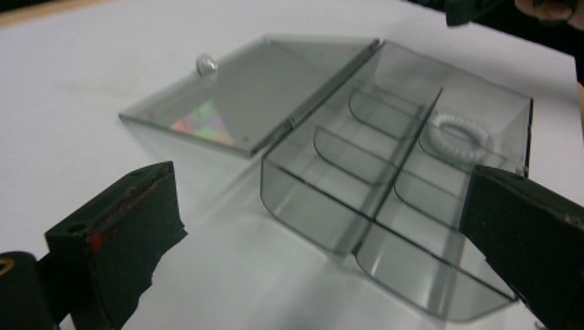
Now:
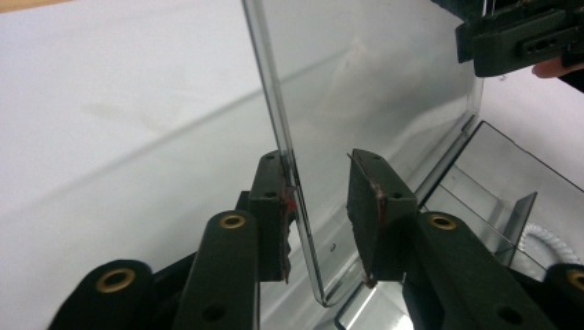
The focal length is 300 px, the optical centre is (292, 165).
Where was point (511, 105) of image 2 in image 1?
[430, 45]
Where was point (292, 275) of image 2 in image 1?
[245, 172]
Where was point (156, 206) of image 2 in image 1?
[126, 142]
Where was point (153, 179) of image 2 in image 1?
[121, 125]
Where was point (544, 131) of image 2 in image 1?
[460, 59]
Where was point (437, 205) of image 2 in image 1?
[365, 115]
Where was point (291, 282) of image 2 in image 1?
[244, 176]
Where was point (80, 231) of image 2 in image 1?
[65, 164]
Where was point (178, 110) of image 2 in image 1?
[137, 80]
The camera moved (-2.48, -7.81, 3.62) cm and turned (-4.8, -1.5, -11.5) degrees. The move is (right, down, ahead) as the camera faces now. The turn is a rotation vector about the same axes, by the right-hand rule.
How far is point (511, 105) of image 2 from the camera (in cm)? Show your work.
In image 1: (430, 45)
Lens distortion: small
With the camera's turn undone = (430, 45) rotated by (4.8, 1.5, 11.5) degrees = (469, 46)
Shift in y = 46 − 105 = -59 px
Pixels from centre = 46 − 165 = -119 px
Depth = (focal length × move down − pixels from centre × move ahead) / shift = (300 × (-7.81) − (-119) × 3.62) / (-59) = (-2343 − (-430.78)) / (-59) = -1912.22 / (-59) = 32.4 cm
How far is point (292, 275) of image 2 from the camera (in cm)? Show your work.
In image 1: (245, 172)
Lens distortion: small
With the camera's turn undone = (245, 172) rotated by (4.8, 1.5, 11.5) degrees = (255, 138)
Shift in y = 138 − 275 = -137 px
Pixels from centre = 138 − 165 = -27 px
Depth = (focal length × move down − pixels from centre × move ahead) / shift = (300 × (-7.81) − (-27) × 3.62) / (-137) = (-2343 − (-97.74)) / (-137) = -2245.26 / (-137) = 16.4 cm
